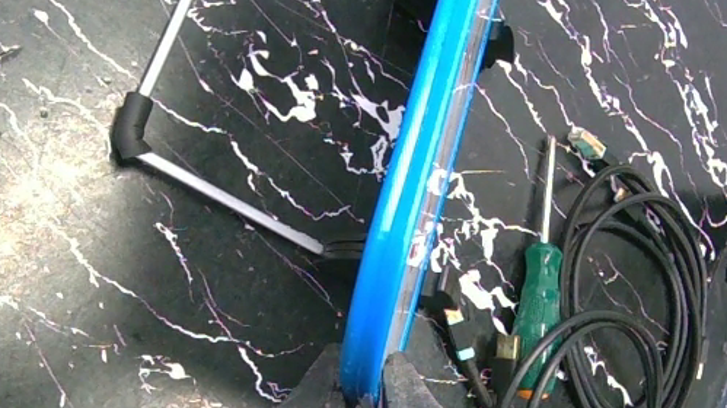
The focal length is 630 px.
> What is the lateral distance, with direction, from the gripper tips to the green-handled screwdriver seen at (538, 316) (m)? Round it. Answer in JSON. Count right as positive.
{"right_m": 0.09}
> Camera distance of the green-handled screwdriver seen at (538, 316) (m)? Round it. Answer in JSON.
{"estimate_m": 0.35}
